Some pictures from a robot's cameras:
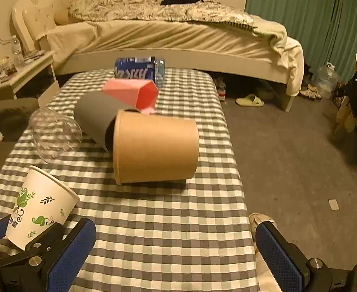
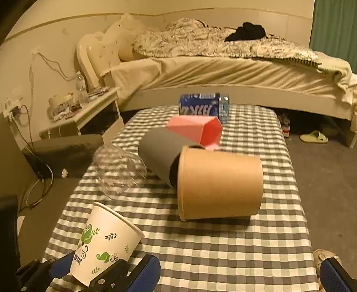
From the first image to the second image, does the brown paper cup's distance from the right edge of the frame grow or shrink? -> shrink
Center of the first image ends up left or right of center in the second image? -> right
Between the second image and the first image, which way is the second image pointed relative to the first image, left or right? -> left
